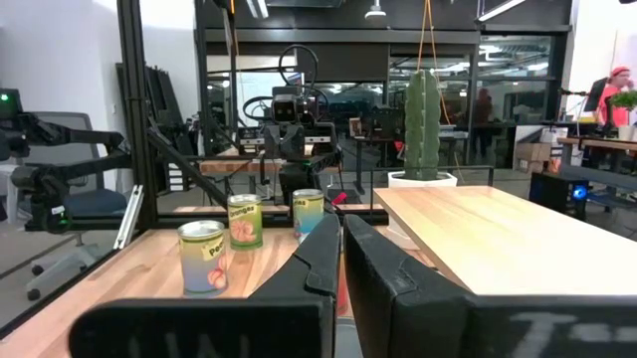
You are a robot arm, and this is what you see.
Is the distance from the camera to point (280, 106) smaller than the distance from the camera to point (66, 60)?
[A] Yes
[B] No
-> A
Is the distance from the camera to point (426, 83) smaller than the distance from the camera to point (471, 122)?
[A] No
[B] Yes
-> B
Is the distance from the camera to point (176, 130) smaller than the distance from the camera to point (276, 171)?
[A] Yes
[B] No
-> B
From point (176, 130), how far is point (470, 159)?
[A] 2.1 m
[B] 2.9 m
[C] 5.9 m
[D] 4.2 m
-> D
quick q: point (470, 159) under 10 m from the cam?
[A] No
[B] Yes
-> B
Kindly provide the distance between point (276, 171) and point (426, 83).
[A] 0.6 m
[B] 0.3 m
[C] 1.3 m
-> C
